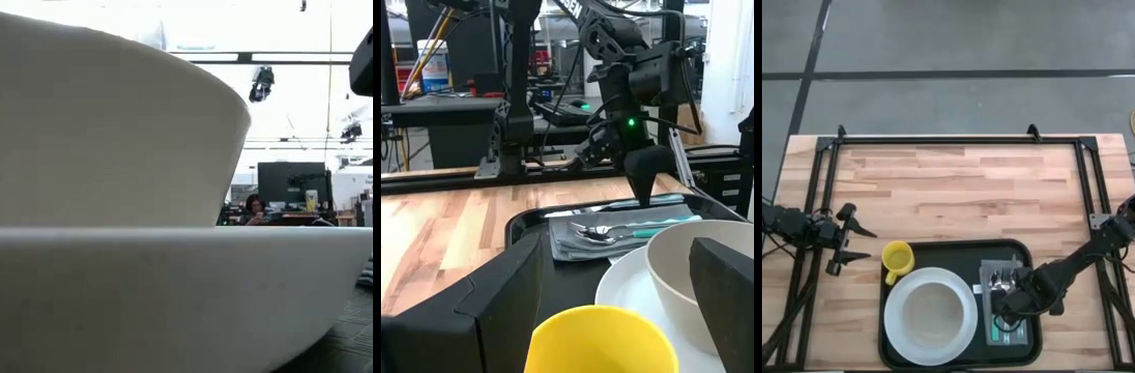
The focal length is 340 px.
Prompt: From the wrist camera, does the white bowl at (671, 272) show up left or right of the gripper?
Response: Right

Prompt: Along the tool's pointing axis, how far past the tip is the white bowl at (671, 272)?
Response: 8.8 inches

Prompt: Tell me the up/down offset of the white bowl at (671, 272) relative to the end effector's line of sight in the wrist image.
Response: 6.3 inches down

